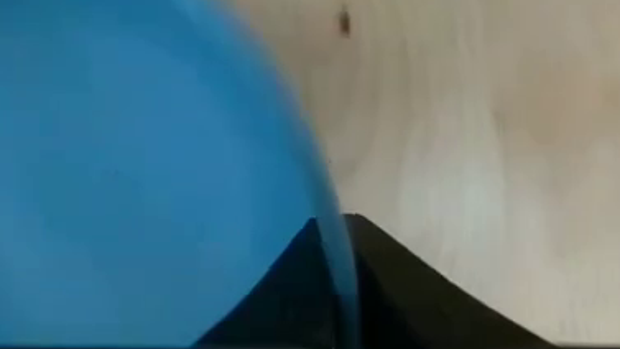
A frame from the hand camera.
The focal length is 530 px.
Depth of point (222, 295) from the viewer (cm)? Format: JSON
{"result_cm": 13.4}
Give me the range from the camera to point (17, 292). Measure in cm. Format: JSON
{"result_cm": 14.0}
Length of the straight line joining point (413, 107) and point (104, 259) (cm)? Format: JSON
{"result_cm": 9.2}
Distance of point (155, 116) from the lens (cm)? Format: JSON
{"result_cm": 12.7}
Is point (191, 102) nearer than 8 centimeters to the camera or not? Format: JSON
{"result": false}
What depth does the camera see point (104, 259) at (cm)? Format: JSON
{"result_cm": 13.9}
